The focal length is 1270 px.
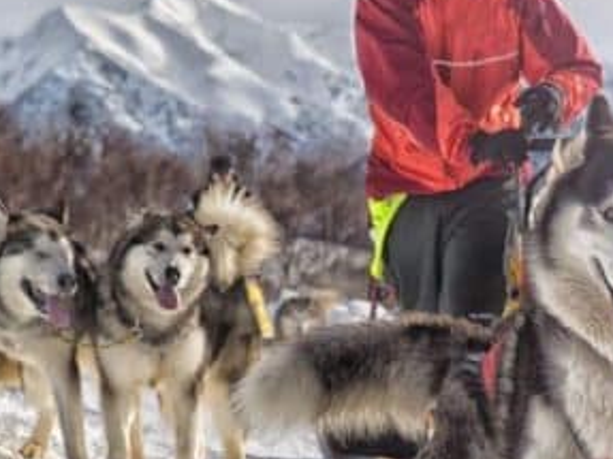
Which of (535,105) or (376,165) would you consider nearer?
(535,105)

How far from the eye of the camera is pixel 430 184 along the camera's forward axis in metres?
4.52

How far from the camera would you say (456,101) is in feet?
14.6

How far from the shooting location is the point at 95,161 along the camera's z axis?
3475 cm

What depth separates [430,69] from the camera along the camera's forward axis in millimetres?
4403

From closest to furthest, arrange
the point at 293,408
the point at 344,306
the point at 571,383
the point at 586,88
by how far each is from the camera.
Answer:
the point at 571,383
the point at 293,408
the point at 586,88
the point at 344,306

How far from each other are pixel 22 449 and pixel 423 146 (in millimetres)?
3626

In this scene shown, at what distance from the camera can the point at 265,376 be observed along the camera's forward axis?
330 centimetres

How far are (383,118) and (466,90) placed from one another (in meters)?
0.31

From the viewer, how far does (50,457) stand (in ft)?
23.3

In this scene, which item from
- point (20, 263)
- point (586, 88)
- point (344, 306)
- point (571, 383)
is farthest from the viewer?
point (344, 306)

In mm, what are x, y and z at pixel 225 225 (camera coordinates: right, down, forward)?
(-451, -23, 7067)

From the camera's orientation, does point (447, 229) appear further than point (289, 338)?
Yes

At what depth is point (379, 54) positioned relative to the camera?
14.5 feet

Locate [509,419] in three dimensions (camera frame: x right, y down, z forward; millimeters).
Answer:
(429, 402, 2674)

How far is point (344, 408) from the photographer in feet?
10.9

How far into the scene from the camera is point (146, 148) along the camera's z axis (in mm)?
40982

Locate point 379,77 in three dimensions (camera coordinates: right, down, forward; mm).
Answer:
(253, -528, 4440)

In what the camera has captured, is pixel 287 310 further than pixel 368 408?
Yes

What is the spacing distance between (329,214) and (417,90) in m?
31.2

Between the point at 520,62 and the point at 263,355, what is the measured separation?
1.68m

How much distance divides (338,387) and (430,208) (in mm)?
1376

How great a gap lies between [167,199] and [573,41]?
29.1m
